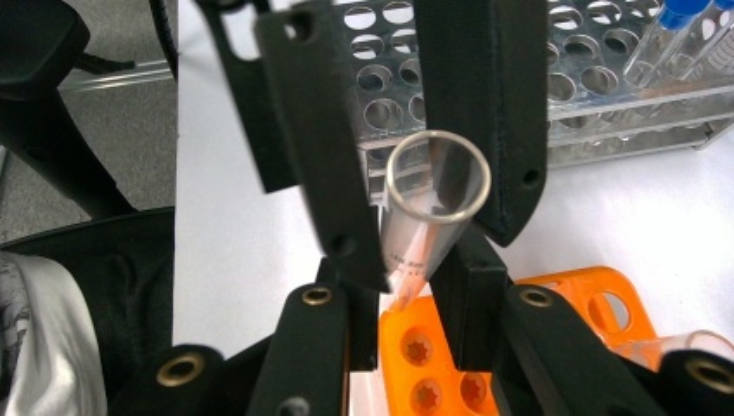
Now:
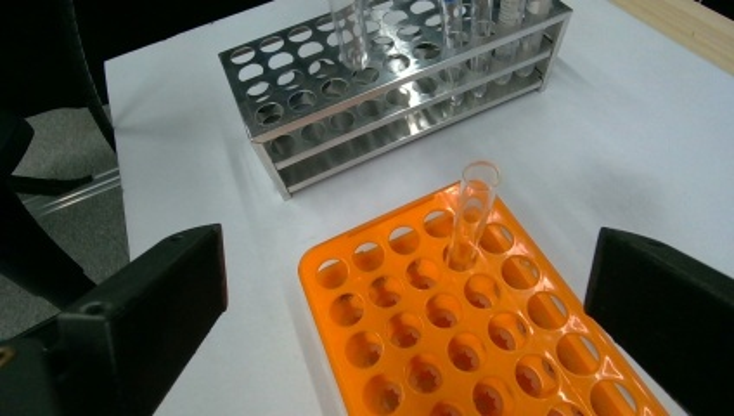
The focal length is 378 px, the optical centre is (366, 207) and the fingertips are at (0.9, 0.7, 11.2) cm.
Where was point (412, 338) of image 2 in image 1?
out of view
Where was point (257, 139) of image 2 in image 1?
[362, 146]
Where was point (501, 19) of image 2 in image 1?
[710, 61]
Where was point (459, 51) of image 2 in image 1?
[639, 91]
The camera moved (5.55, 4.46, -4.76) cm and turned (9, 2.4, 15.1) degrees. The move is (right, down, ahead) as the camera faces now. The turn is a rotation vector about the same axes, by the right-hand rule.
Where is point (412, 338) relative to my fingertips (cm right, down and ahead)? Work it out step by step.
In image 1: out of view, so can't triangulate
Depth ≈ 19.2 cm
Right of the camera = (x - centre x) * depth / focal length = (412 - 366) * 19.2 / 378 = 2.3 cm
Down from the camera = (y - centre y) * depth / focal length = (338 - 207) * 19.2 / 378 = 6.7 cm
From the fingertips = (right, down, depth) - fingertips = (2.3, 6.7, 19.2) - (0.9, 0.7, 11.2) = (1.4, 6.0, 8.0) cm
Between the fingers? no
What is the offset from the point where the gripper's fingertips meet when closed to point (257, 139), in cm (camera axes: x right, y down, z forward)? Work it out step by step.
In image 1: (362, 146)
Lens distortion: small
With the camera's turn undone = (362, 146) rotated by (-9, -2.4, -15.1) degrees = (339, 210)
Shift in x = 339 - 257 = 82 px
Pixels from centre = 339 - 366 = -27 px
Depth = (focal length * move right - pixels from centre * move ahead) / shift = (378 * 5.55 - (-27) * (-4.76)) / 82 = (2097.9 - 128.52) / 82 = 1969.38 / 82 = 24.0 cm
Right of the camera = (x - centre x) * depth / focal length = (257 - 366) * 24.0 / 378 = -6.9 cm
Down from the camera = (y - centre y) * depth / focal length = (139 - 207) * 24.0 / 378 = -4.3 cm
From the fingertips = (right, down, depth) - fingertips = (-6.9, -4.3, 24.0) - (0.9, 0.7, 11.2) = (-7.8, -5.0, 12.8) cm
Between the fingers? no
